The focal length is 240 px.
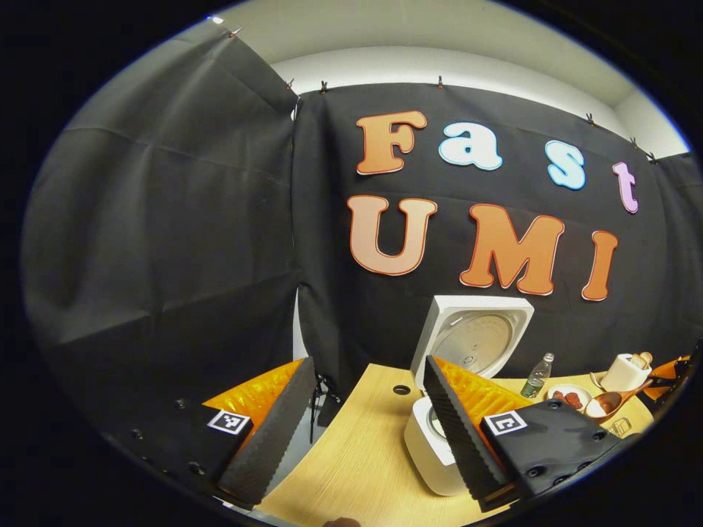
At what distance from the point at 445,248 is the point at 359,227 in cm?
32.9

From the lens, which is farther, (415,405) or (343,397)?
(343,397)

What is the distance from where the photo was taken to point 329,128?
34.51 inches

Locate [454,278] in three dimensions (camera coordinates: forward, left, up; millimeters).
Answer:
(728, -344, -57)

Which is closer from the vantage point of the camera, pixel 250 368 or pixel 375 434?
pixel 375 434

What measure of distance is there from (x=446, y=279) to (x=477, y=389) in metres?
0.70

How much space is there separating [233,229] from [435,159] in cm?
71.9

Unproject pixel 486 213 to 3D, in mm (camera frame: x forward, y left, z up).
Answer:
(660, -440, 190)

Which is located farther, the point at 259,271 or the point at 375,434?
the point at 259,271

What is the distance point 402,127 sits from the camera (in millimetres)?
752

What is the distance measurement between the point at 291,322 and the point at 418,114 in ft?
3.65

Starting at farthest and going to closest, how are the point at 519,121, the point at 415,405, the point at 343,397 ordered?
the point at 343,397 > the point at 519,121 > the point at 415,405

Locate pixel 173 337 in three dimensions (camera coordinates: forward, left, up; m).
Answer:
(0.409, 0.426, -0.195)

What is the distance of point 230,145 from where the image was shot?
562mm

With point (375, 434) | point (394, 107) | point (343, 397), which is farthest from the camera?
point (343, 397)

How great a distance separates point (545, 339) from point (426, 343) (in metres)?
0.65

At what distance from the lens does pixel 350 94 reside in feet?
2.70

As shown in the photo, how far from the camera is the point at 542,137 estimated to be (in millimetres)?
536

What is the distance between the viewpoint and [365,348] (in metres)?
0.95

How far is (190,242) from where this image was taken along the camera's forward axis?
0.47m

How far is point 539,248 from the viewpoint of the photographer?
1.949ft

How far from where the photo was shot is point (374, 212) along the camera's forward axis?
0.83 metres

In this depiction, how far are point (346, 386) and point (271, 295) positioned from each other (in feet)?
2.36
